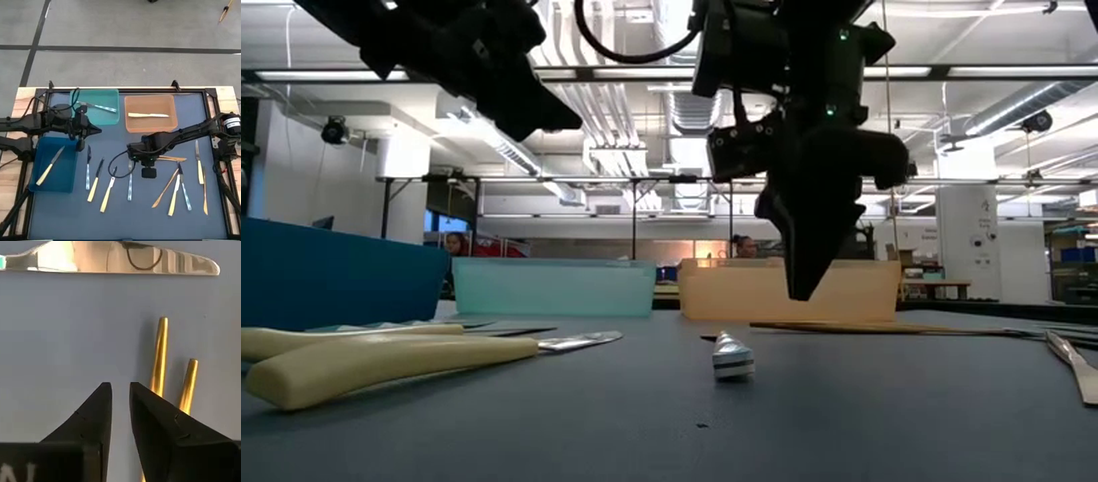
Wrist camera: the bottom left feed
[request] fingertips to the knife at (111,257), forward component along the tool axis only?
[reply] 0.033 metres
[request] What is the two-direction offset between the gripper axis and the knife at (111,257)?
[reply] 0.006 metres to the left; 0.061 metres up
